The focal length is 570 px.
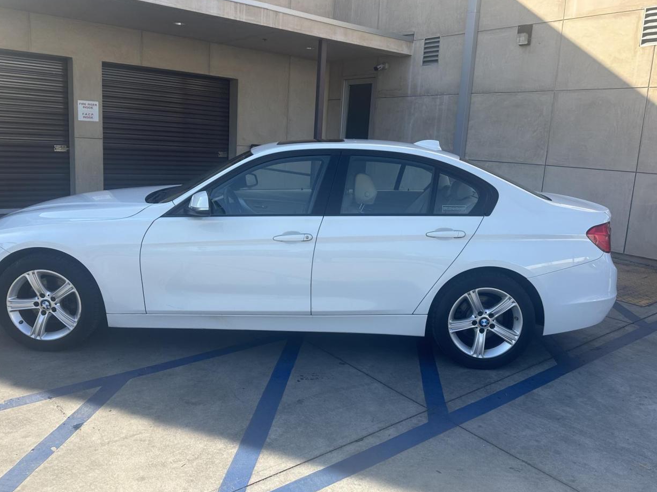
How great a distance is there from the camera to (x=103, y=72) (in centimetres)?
1044

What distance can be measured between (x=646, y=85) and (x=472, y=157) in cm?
311

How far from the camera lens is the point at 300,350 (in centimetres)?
476

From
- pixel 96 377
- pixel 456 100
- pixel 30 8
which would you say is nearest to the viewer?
pixel 96 377

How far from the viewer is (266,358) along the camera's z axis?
179 inches

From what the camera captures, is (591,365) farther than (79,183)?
No

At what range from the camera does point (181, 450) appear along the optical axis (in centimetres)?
322

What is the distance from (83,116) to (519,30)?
7.77m

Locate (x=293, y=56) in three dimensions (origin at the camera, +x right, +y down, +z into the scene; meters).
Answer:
(-0.78, -4.24, 12.69)

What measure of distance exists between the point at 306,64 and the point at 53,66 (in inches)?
214

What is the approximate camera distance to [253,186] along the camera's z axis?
4340mm

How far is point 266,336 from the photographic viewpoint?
16.5 ft

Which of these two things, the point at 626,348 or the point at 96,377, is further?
the point at 626,348

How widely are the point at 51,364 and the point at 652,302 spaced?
6345 mm

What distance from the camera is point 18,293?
14.1ft

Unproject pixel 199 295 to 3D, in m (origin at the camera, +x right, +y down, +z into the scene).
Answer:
(-0.95, 0.36, 4.22)

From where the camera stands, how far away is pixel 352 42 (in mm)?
10342

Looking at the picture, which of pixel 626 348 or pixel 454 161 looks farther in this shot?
pixel 626 348

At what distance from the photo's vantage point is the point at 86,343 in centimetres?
463

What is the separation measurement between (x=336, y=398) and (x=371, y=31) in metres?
8.45

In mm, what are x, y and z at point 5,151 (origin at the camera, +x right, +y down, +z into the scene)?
(-5567, -1621, 9684)

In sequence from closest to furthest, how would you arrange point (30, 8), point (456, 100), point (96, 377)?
1. point (96, 377)
2. point (30, 8)
3. point (456, 100)

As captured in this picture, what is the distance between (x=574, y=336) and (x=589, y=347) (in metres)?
0.28
